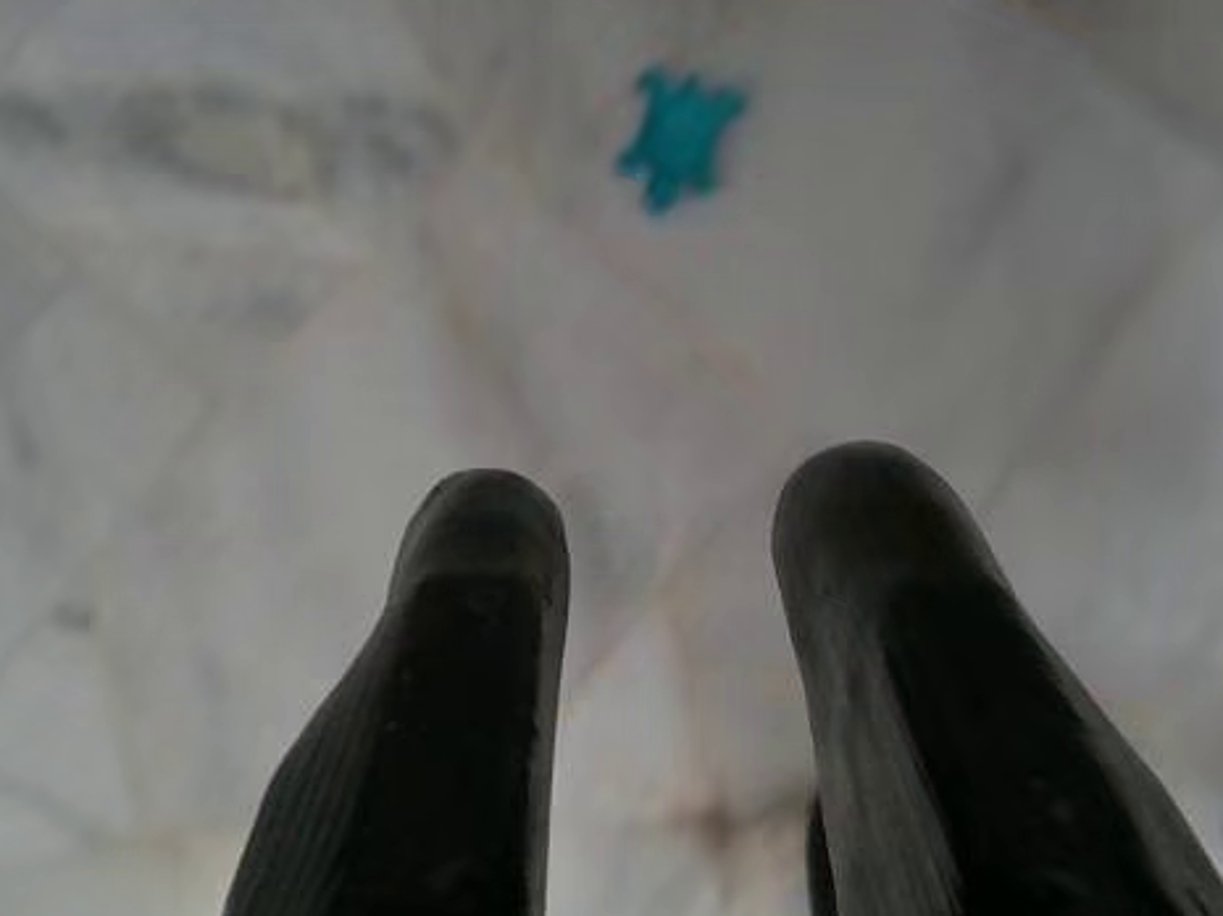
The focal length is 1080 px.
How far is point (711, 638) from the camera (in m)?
0.666
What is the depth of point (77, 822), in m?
0.754
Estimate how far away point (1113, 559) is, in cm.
62.9
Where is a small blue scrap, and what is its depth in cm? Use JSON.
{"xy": [674, 151], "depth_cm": 69.0}
